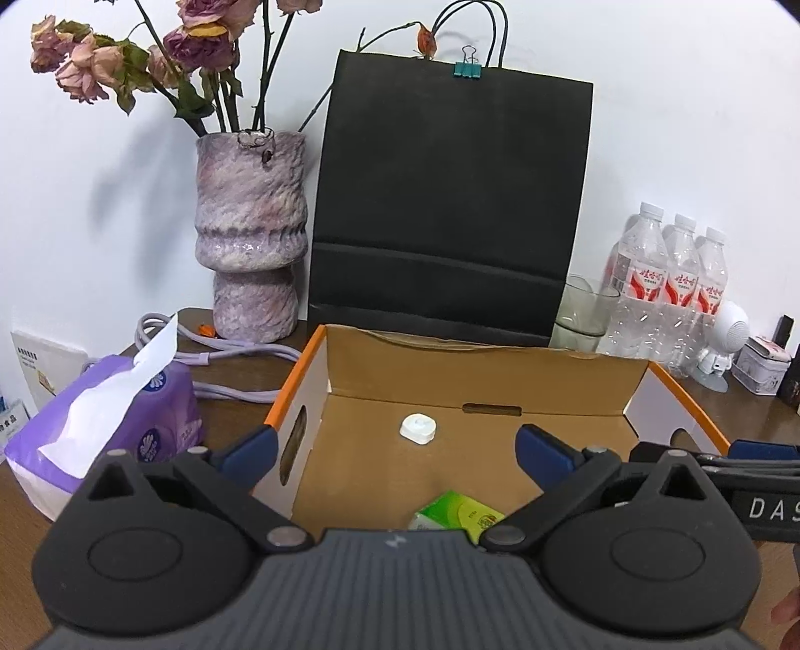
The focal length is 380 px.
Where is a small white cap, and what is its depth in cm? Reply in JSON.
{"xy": [418, 427], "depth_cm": 29.8}
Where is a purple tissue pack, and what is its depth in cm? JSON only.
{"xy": [162, 423], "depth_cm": 20.4}
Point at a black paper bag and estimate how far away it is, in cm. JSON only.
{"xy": [451, 183], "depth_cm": 32.2}
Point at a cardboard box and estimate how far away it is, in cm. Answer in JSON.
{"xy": [343, 405], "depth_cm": 32.7}
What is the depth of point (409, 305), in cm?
37.1
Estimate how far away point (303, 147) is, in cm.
35.1
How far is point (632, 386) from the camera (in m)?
0.324
